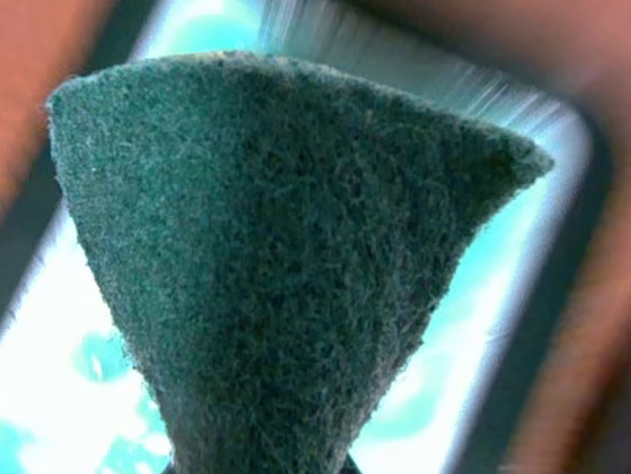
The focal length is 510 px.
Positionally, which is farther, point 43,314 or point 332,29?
point 332,29

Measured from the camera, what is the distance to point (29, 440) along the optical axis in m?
0.184

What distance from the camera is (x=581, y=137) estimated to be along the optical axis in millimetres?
226

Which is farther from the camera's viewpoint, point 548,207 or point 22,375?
point 548,207

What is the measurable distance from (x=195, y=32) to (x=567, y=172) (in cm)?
16.3

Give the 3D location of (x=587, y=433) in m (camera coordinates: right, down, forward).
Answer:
(0.111, 0.081, 0.218)

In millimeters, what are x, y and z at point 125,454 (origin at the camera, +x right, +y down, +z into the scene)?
(-74, 84, 189)

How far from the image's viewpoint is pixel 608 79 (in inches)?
9.12

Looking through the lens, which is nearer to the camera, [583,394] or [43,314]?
[43,314]

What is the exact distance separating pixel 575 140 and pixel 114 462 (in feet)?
0.749

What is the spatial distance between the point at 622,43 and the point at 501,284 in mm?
119

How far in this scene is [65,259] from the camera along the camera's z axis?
0.191 meters

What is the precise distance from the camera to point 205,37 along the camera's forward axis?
205mm

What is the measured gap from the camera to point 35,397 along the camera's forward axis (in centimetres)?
18.6

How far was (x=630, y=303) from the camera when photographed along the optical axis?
226 mm

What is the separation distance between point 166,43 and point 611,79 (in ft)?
0.618

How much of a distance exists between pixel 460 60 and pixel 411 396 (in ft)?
0.458

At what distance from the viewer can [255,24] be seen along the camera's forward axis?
8.14 inches

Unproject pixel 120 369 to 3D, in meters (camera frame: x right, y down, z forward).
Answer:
(-0.076, 0.052, 0.192)

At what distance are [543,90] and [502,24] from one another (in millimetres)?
33

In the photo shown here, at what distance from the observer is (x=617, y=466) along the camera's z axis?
8.41 inches
